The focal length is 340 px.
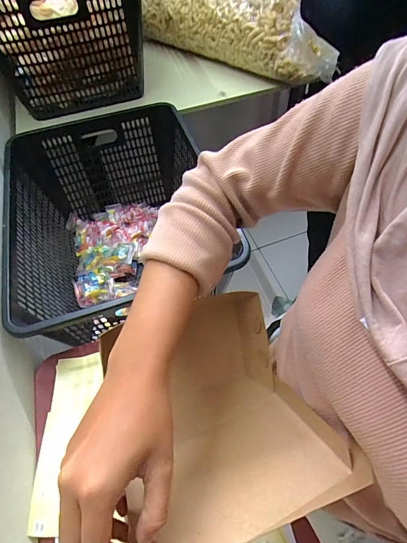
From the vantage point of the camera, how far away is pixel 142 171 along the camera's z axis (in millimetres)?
1036

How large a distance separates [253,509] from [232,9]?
1075 millimetres

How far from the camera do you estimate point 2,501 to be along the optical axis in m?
0.460

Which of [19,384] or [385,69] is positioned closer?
[385,69]

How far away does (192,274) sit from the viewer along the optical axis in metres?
0.291

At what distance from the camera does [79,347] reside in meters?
0.668

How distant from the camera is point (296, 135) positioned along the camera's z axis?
25.3 centimetres

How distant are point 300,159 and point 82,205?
3.003 ft

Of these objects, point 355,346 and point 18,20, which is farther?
point 18,20

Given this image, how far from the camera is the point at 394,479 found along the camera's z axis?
0.743 feet

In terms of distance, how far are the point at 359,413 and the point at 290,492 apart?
0.100 m

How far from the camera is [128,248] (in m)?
0.975

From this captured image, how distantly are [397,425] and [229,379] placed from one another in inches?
8.32

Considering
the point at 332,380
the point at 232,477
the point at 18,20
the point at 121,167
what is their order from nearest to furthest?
the point at 332,380 < the point at 232,477 < the point at 18,20 < the point at 121,167

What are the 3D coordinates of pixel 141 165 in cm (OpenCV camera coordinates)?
(-18.7, -32.0, 102.0)

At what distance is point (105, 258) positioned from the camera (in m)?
0.949

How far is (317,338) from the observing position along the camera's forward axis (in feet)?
0.866

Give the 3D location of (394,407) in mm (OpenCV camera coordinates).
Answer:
(123, 87, 225)

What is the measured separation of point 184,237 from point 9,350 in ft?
1.442

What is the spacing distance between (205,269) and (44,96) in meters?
0.858

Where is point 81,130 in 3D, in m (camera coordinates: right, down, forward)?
(-0.326, -0.376, 0.896)

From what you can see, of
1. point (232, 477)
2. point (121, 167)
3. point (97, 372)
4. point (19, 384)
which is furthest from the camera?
point (121, 167)

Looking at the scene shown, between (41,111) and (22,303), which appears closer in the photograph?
(22,303)
